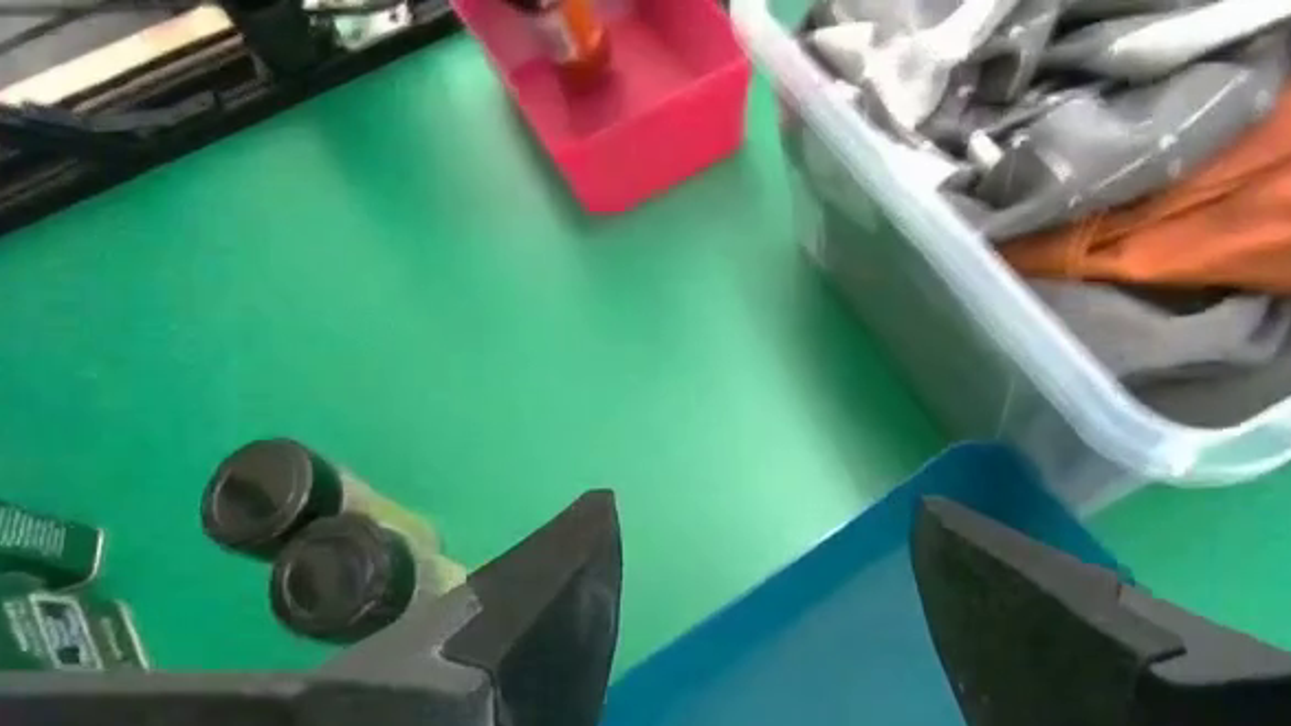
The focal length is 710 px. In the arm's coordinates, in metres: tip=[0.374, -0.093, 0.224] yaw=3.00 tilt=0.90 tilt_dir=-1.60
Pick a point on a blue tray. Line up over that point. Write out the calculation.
Blue tray: at (874, 639)
Where the gripper would land: (802, 707)
Error right in the picture ≈ 0.033 m
Error up in the picture ≈ 0.027 m
Picture right, in the arm's axes = (cos(yaw), sin(yaw)) = (cos(3.00), sin(3.00)) = (-0.990, 0.141)
Picture up, in the arm's axes = (-sin(yaw), cos(yaw)) = (-0.141, -0.990)
Move = error right × picture right + error up × picture up = 0.033 × (-0.990, 0.141) + 0.027 × (-0.141, -0.990) = (-0.036, -0.022) m
Goal = tip + move = (0.374, -0.093) + (-0.036, -0.022) = (0.338, -0.115) m
Length of the move = √((-0.036)² + (-0.022)²) = 0.042 m
Lined up before moving (within 0.02 m)? 0.042 ≥ 0.02, so no
